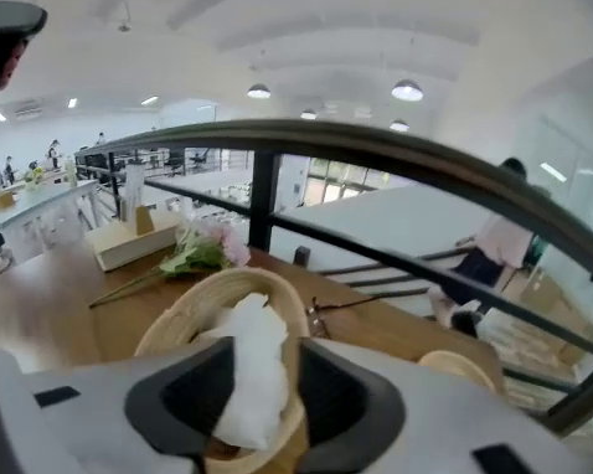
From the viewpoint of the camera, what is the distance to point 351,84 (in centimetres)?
435.9

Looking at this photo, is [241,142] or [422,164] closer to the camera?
[422,164]

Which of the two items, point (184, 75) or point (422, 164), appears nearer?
point (422, 164)

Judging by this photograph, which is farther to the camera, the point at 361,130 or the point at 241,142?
the point at 241,142

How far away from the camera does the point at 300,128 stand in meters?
0.33

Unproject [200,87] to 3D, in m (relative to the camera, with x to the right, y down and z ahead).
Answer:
(-2.083, -3.454, 3.253)

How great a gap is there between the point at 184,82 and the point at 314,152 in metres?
4.78

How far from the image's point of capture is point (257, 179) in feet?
1.42

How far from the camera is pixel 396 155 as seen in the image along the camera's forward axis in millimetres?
293

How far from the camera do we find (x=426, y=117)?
14.063 feet

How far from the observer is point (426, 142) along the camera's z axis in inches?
10.45

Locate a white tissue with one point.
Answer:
(252, 372)

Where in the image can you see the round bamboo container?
[178,310]

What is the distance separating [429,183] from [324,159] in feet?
0.65

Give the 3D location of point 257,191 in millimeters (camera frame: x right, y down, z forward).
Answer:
(-95, -112, 446)

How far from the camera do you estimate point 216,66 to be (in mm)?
3206

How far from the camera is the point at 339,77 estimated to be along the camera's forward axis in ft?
13.73

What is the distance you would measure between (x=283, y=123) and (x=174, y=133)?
371mm

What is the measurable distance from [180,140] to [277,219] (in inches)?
15.19
